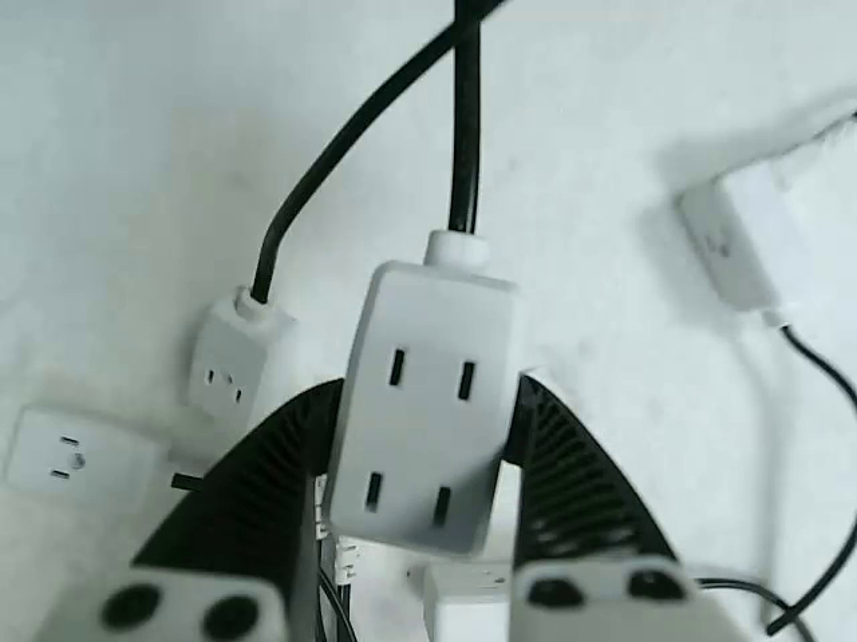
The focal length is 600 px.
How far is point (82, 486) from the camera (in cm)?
21.3
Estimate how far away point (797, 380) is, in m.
0.23
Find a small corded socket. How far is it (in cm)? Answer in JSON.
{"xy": [236, 363], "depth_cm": 21.4}
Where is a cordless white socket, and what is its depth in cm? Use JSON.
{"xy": [59, 454], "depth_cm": 21.3}
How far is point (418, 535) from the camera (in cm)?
11.2
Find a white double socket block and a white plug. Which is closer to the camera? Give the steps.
White double socket block: at (422, 400), depth ≈ 11.5 cm
White plug: at (733, 240), depth ≈ 21.2 cm
Comparison: 11.5 < 21.2
Closer to the camera: white double socket block
